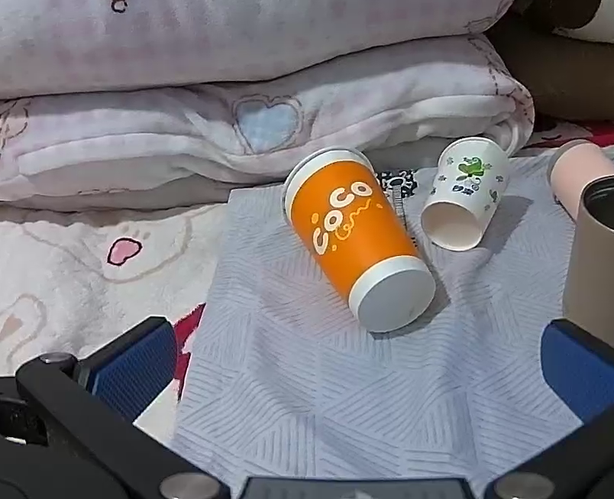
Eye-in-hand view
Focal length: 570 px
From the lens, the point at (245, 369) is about 37 cm away.
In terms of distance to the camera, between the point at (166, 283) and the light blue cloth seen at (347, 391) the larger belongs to the point at (166, 283).
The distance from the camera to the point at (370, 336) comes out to 39 cm.
